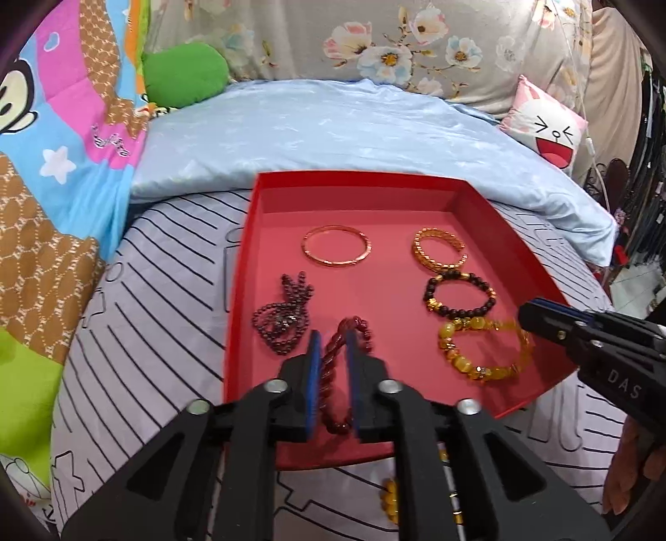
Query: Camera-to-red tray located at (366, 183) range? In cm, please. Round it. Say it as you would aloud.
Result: Twenty-six centimetres
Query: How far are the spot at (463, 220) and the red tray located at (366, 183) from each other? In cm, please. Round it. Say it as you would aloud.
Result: Thirteen centimetres
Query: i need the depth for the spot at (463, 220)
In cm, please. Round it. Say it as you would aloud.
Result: Twenty-eight centimetres
